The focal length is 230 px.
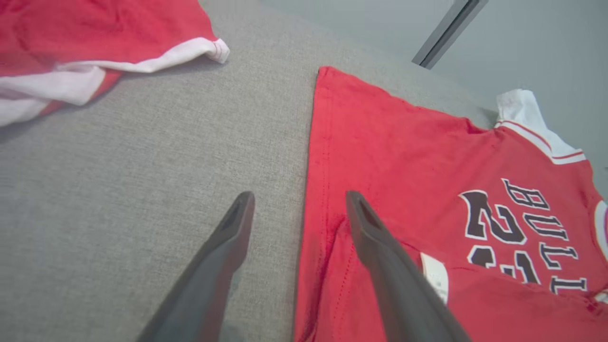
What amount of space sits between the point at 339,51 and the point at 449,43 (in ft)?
1.629

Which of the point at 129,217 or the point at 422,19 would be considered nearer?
the point at 129,217

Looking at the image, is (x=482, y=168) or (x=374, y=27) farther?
(x=374, y=27)

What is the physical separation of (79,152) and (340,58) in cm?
26.5

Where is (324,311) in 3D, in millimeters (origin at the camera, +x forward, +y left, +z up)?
(124, -11, -69)

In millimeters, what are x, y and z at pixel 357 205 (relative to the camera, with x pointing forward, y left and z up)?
(97, -22, -10)

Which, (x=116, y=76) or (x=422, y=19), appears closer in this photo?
(x=116, y=76)

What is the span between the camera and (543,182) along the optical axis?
0.837 ft

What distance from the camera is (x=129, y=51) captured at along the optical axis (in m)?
0.166

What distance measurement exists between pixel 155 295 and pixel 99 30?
0.609 feet

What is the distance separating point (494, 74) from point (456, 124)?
0.602 m

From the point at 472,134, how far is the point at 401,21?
17.95 inches

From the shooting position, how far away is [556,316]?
16.5cm

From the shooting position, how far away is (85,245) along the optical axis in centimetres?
11.5

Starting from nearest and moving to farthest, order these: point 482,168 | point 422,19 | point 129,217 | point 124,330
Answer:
point 124,330 → point 129,217 → point 482,168 → point 422,19

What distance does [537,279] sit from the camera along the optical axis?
185 millimetres

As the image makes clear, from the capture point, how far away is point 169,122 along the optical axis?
0.160 meters

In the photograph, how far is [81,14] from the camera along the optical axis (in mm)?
150

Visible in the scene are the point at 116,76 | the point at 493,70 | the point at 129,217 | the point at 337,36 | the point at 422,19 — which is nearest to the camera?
the point at 129,217

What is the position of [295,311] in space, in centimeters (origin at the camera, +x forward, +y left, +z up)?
(12.9, 0.5, -7.3)

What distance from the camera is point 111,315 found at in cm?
10.6

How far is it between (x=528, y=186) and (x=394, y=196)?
0.599 feet

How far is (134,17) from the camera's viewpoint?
0.170m
